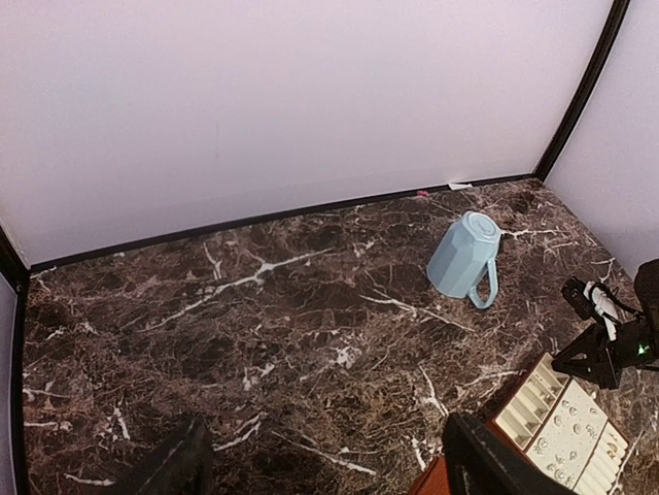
Operator: i need the depth for the point at 178,249
Use centimetres. No need to be exact.
Robot: 48
Operator: From the camera, how far is the point at 180,70 (centimetres)? No need to be exact.
Robot: 35
Operator: Between the point at 449,45 and the point at 236,406, which is further from where the shot was taken?
Robot: point at 449,45
Operator: In this image, is the point at 105,136 over 30 cm away from the camera? Write 1 for yes and 0 for no.
Robot: 1
Operator: How far is the point at 462,33 from me, looking through this camera (centimetres)? No need to be exact.
Robot: 45
Operator: Camera distance of the point at 281,324 (centimetres)? No need to be exact.
Robot: 42
Operator: how far is the point at 281,324 from the point at 462,33 in real life
Use centimetres. No need to be exact.
Robot: 51
